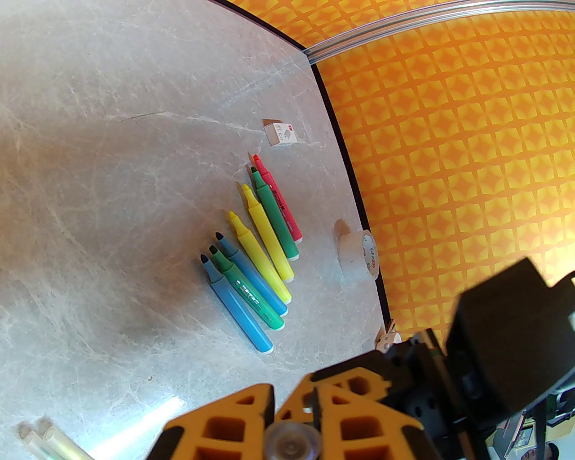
[INFO] the tape roll at (360, 257) depth estimate: 48.9 centimeters.
[INFO] the small white box at (280, 133) depth estimate: 39.4 centimeters.
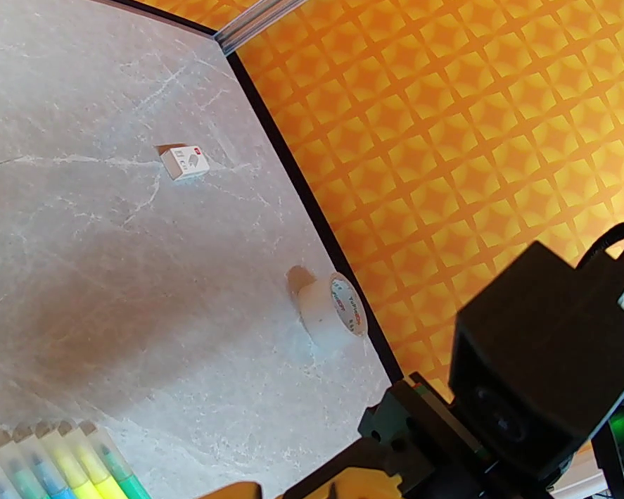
[INFO] the point at (466, 220) depth estimate: 72.2 centimeters.
[INFO] the point at (539, 21) depth estimate: 62.2 centimeters.
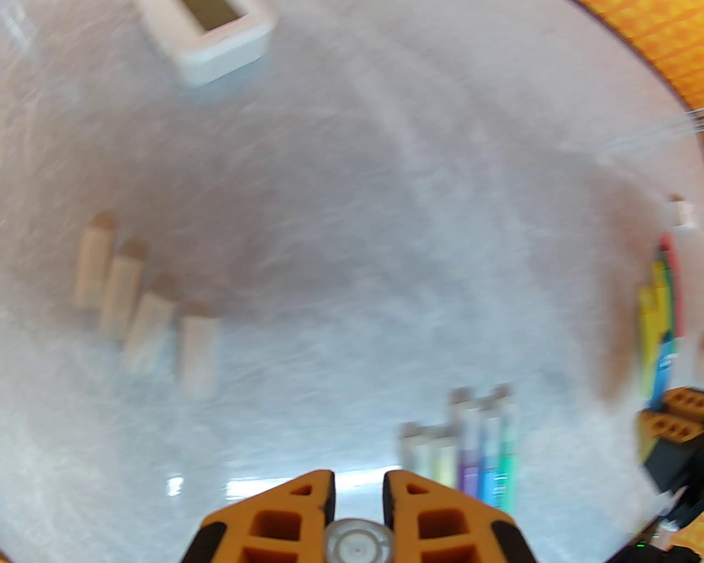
[INFO] the point at (619, 172) depth estimate: 24.8 centimeters.
[INFO] the point at (649, 387) depth estimate: 26.9 centimeters.
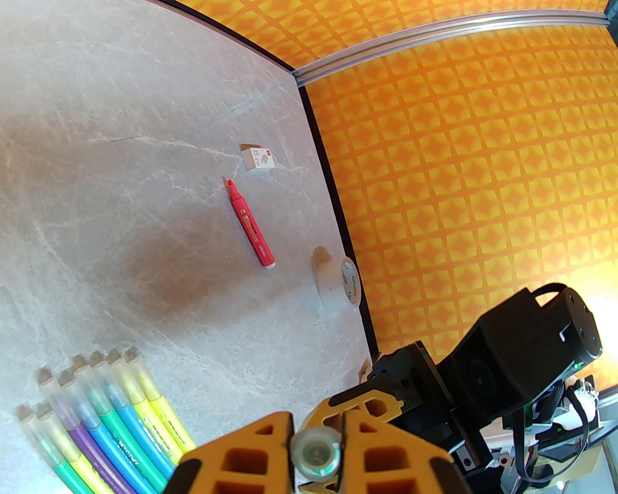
[INFO] the table at (120, 193) depth estimate: 24.2 centimeters.
[INFO] the point at (359, 147) depth estimate: 71.4 centimeters.
